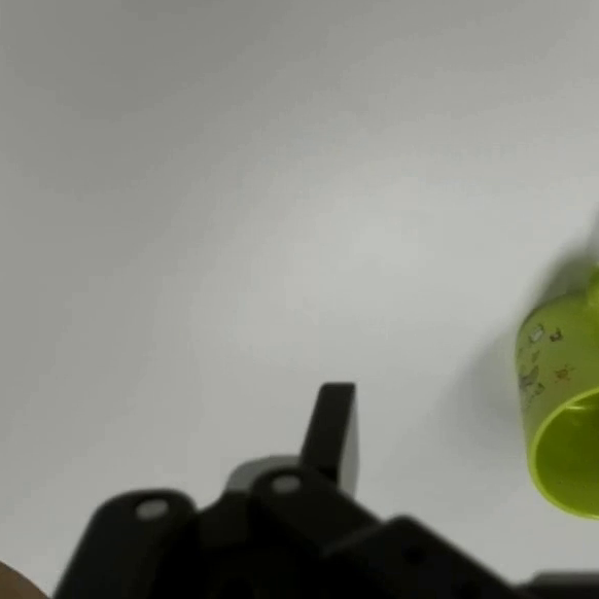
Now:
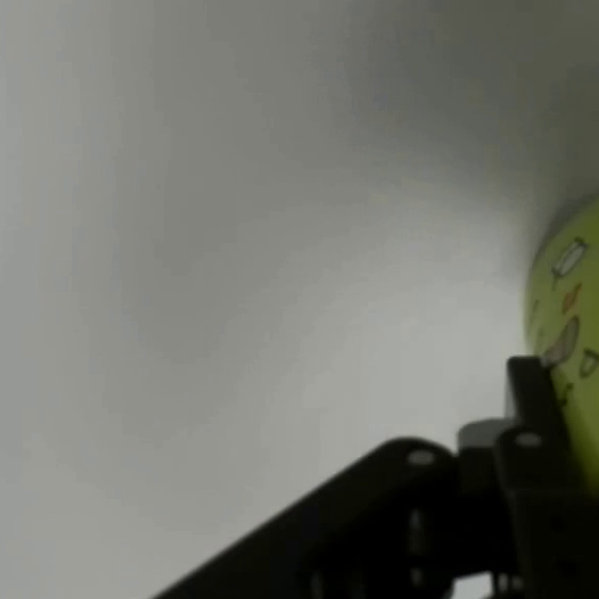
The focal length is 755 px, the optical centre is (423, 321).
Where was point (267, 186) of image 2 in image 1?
[38, 125]
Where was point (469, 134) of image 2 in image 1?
[141, 88]
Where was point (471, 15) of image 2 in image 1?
[126, 26]
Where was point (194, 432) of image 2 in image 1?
[27, 276]
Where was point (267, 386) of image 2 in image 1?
[64, 242]
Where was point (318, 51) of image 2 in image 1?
[50, 49]
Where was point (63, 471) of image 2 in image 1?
out of view
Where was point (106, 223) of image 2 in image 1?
out of view
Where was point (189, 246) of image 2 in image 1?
[2, 163]
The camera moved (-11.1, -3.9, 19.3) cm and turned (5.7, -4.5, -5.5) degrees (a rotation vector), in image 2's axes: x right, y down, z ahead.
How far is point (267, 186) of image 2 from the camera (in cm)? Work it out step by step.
Match in image 1: (38, 125)
Lens distortion: small
With the camera's turn undone = (38, 125) rotated by (-5.7, 4.5, 5.5) degrees = (133, 178)
Shift in x = 133 − 267 = -134 px
Pixels from centre = 133 − 423 = -290 px
Depth = (focal length × move right − pixels from centre × move ahead) / shift = (755 × (-11.1) − (-290) × 19.3) / (-134) = (-8380.5 − (-5597)) / (-134) = -2783.5 / (-134) = 20.8 cm
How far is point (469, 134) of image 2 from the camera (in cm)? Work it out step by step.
Match in image 1: (141, 88)
Lens distortion: small
With the camera's turn undone = (141, 88) rotated by (-5.7, 4.5, 5.5) degrees = (232, 151)
Shift in x = 232 − 469 = -237 px
Pixels from centre = 232 − 423 = -191 px
Depth = (focal length × move right − pixels from centre × move ahead) / shift = (755 × (-11.1) − (-191) × 19.3) / (-237) = (-8380.5 − (-3686.3)) / (-237) = -4694.2 / (-237) = 19.8 cm
